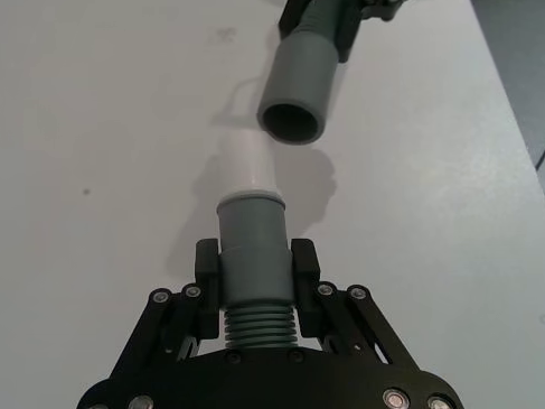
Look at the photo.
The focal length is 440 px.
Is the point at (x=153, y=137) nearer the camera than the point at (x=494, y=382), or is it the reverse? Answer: The point at (x=494, y=382).
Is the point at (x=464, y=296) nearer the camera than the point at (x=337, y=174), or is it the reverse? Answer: The point at (x=464, y=296).
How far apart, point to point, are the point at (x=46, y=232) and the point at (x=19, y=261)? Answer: 25mm.
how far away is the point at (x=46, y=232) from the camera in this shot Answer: 288mm.
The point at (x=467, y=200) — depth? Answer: 310mm.
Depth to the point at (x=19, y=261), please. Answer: 276mm.
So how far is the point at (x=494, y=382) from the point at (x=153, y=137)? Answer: 275mm.
